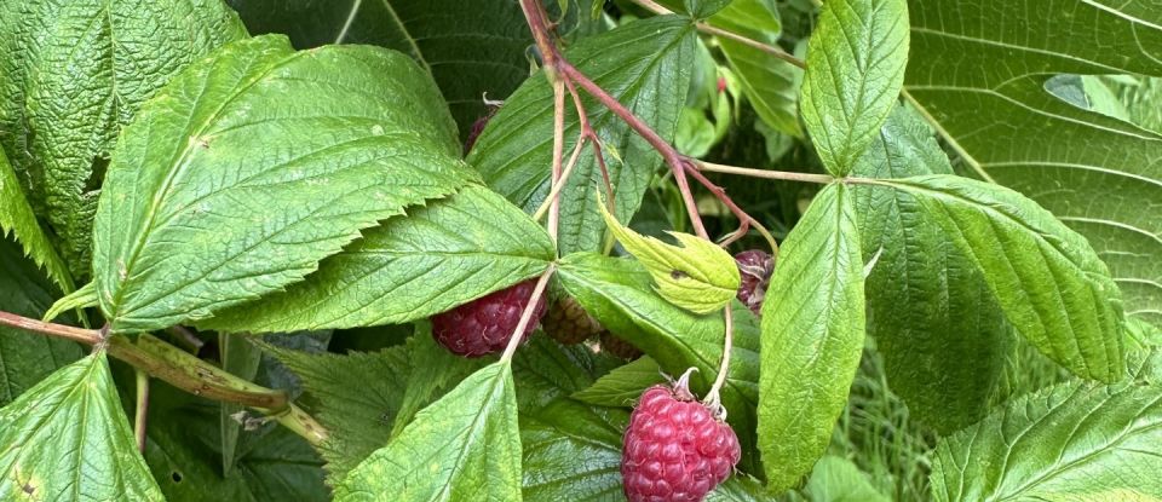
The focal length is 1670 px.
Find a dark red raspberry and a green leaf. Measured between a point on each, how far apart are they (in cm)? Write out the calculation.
Dark red raspberry: pixel (487, 321), depth ~ 27.7 cm
Green leaf: pixel (268, 200), depth ~ 26.6 cm
Offset in the image plane ~ 4.0 cm
Depth offset = 27.7 - 26.6 = 1.1 cm
Straight-line distance = sqrt(offset in the image plane**2 + depth offset**2) = sqrt(4.0**2 + 1.1**2) = 4.1 cm
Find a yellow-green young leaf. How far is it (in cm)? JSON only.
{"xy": [811, 336], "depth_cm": 27.6}
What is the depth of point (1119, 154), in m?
0.398
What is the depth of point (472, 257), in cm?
27.0
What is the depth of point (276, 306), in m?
0.271
